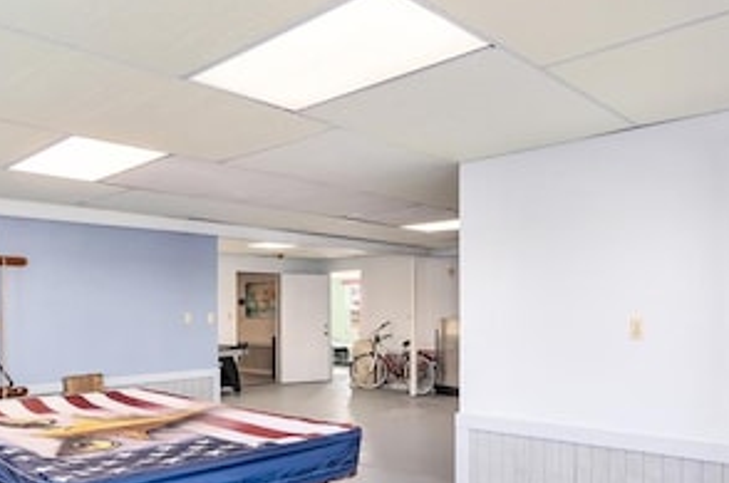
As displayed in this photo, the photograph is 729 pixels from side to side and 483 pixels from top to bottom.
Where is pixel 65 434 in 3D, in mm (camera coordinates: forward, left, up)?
(3426, 1562, -1046)

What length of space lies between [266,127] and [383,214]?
10.1ft

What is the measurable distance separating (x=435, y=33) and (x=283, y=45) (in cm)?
58

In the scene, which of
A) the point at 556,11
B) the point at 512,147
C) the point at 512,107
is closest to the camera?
the point at 556,11

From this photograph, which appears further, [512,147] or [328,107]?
[512,147]

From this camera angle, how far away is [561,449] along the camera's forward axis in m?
3.59

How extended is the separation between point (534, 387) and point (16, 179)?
4.08 meters

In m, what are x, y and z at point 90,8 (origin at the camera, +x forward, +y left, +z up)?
(2.24, 0.87, 0.75)

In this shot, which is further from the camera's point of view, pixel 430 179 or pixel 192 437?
pixel 430 179

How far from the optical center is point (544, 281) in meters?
3.77

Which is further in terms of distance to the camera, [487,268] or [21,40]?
[487,268]

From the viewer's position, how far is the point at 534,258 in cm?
384

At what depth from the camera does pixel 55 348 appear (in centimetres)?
607

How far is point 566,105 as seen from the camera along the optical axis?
3056 mm

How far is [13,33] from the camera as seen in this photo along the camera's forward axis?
8.04 feet

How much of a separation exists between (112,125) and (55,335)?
3.33m

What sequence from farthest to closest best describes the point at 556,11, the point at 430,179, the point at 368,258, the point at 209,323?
the point at 368,258 > the point at 209,323 > the point at 430,179 > the point at 556,11

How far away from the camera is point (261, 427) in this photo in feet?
11.3

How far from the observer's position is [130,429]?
11.7ft

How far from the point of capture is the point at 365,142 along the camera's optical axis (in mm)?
3778

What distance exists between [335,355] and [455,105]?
40.0 ft

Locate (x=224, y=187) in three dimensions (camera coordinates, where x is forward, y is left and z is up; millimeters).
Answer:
(5160, 1064, 402)

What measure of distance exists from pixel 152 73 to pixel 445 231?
5710 millimetres
